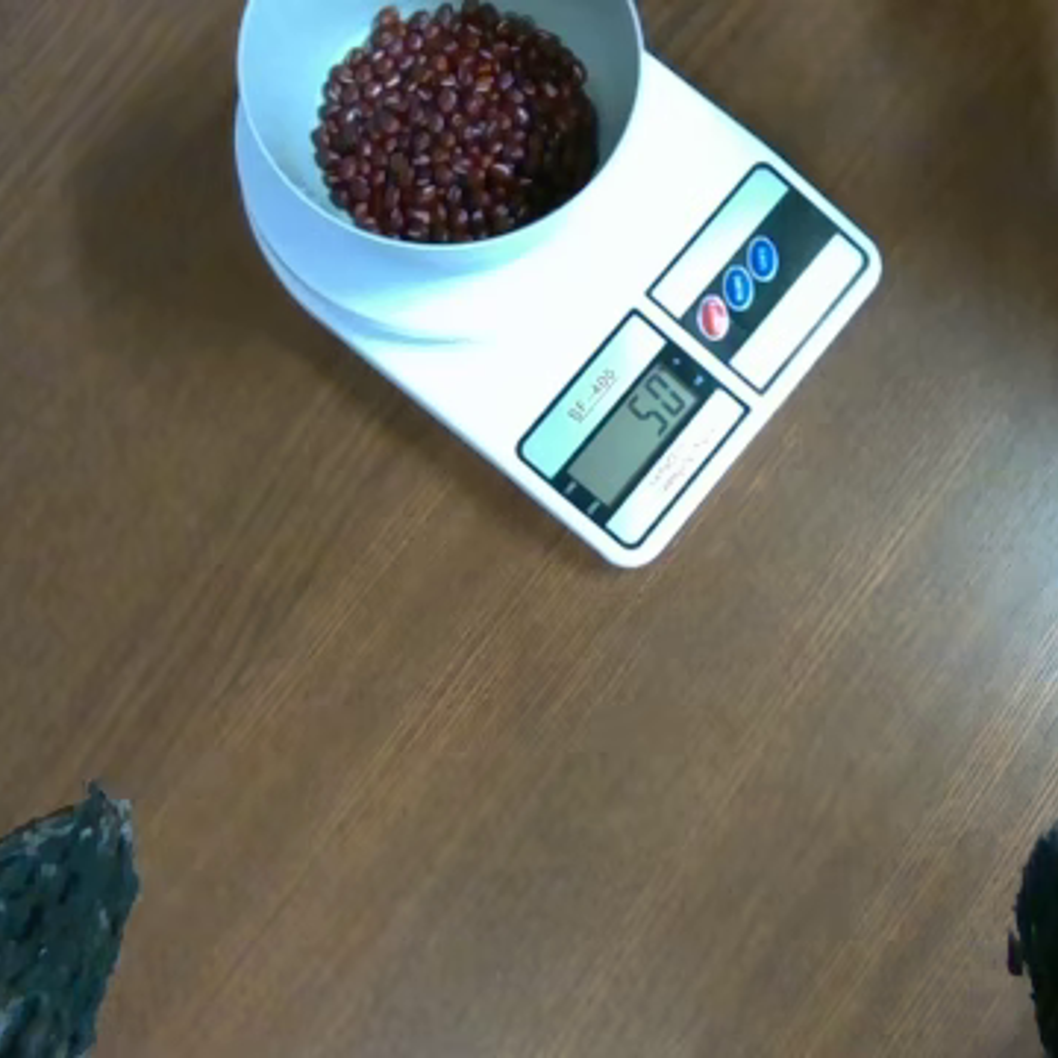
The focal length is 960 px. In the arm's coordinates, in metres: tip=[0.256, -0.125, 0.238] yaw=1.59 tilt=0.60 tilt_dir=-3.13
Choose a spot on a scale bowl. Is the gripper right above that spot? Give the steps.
Scale bowl: at (274, 89)
Where the gripper would land: (584, 725)
Gap right in the image ≈ -0.098 m
Gap up in the image ≈ 0.196 m
Image right, in the arm's axes = (cos(yaw), sin(yaw)) = (cos(1.59), sin(1.59)) = (-0.019, 1.000)
Image up, in the arm's axes = (-sin(yaw), cos(yaw)) = (-1.000, -0.019)
Move = gap right × image right + gap up × image up = -0.098 × (-0.019, 1.000) + 0.196 × (-1.000, -0.019) = (-0.194, -0.102) m
Target = tip + move = (0.256, -0.125) + (-0.194, -0.102) = (0.062, -0.227) m
Distance to move = √((-0.194)² + (-0.102)²) = 0.219 m
Lined up (within 0.02 m)? 0.219 ≥ 0.02, so no
